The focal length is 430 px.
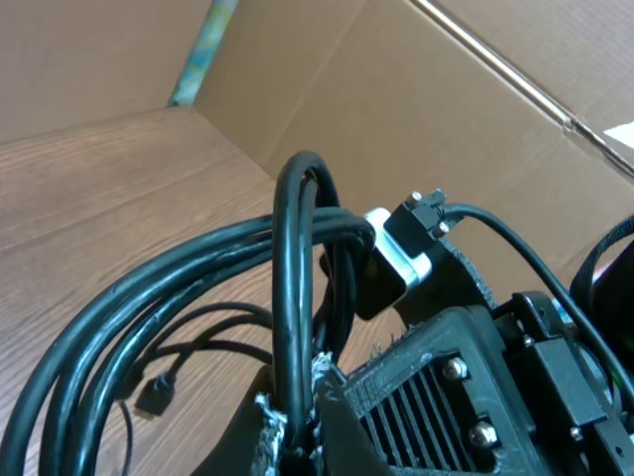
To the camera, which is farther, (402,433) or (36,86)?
(36,86)

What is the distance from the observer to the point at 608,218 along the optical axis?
69.5 cm

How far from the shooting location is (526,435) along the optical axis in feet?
0.40

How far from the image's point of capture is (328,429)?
0.07 m

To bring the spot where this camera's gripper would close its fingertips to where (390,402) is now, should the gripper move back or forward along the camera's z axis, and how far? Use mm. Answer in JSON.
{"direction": "forward", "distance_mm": 28}

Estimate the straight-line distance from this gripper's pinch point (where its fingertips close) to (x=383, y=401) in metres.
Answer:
0.04

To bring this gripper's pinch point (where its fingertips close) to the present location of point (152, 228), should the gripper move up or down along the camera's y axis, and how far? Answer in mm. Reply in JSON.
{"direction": "up", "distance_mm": 49}

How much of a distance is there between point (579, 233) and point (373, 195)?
35.8 centimetres

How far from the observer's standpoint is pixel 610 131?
2.129 ft

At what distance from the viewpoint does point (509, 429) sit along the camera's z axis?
123 mm

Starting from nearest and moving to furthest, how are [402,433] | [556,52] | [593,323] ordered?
[402,433] < [593,323] < [556,52]

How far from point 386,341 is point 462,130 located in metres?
0.39

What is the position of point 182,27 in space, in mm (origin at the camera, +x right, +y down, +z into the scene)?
(-238, -374, 751)

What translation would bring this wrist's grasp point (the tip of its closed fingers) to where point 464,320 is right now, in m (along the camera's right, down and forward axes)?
(0.051, -0.007, 0.043)

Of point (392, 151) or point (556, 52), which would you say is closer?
point (556, 52)

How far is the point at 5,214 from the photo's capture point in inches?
21.11

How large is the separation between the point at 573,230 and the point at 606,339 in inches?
24.41

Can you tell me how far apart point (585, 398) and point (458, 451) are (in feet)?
0.15

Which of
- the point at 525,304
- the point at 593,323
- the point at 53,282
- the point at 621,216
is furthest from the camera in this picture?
the point at 621,216

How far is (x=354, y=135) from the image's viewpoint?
81.5 centimetres

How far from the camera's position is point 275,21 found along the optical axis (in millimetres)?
795

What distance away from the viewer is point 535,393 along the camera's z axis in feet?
0.46

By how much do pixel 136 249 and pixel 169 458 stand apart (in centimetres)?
28.9

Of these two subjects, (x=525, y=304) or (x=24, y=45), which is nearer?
(x=525, y=304)

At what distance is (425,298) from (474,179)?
609 mm

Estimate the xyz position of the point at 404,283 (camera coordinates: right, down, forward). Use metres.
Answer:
(0.039, 0.020, 0.191)

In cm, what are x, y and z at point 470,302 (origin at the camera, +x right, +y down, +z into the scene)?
(6.9, 2.9, 19.3)
